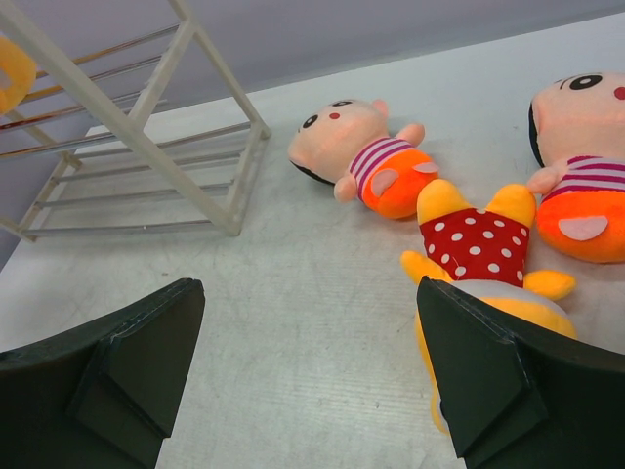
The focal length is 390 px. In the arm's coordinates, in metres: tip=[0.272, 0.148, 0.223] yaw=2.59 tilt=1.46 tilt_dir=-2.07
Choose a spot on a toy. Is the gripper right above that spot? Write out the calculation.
Toy: at (344, 147)
Spot straight below the gripper: (413, 391)
Gap right in the picture ≈ -0.025 m
Gap up in the picture ≈ 0.230 m
Picture right, in the arm's axes = (cos(yaw), sin(yaw)) = (cos(2.59), sin(2.59)) = (-0.852, 0.524)
Picture up, in the arm's axes = (-sin(yaw), cos(yaw)) = (-0.524, -0.852)
Move = gap right · picture right + gap up · picture up = -0.025 · (-0.852, 0.524) + 0.230 · (-0.524, -0.852) = (-0.099, -0.209) m
New position = tip + move = (0.272, 0.148) + (-0.099, -0.209) = (0.173, -0.061) m
Distance to move = √((-0.099)² + (-0.209)²) = 0.231 m
Lined up (within 0.02 m)? 0.231 ≥ 0.02, so no
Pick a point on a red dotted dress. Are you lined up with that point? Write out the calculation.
Red dotted dress: at (479, 244)
Spot straight below the gripper: (413, 391)
Gap right in the picture ≈ 0.077 m
Gap up in the picture ≈ 0.094 m
Picture right, in the arm's axes = (cos(yaw), sin(yaw)) = (cos(2.59), sin(2.59)) = (-0.852, 0.524)
Picture up, in the arm's axes = (-sin(yaw), cos(yaw)) = (-0.524, -0.852)
Move = gap right · picture right + gap up · picture up = 0.077 · (-0.852, 0.524) + 0.094 · (-0.524, -0.852) = (-0.115, -0.040) m
New position = tip + move = (0.272, 0.148) + (-0.115, -0.040) = (0.157, 0.108) m
Distance to move = √((-0.115)² + (-0.040)²) = 0.122 m
Lined up (within 0.02 m)? 0.122 ≥ 0.02, so no
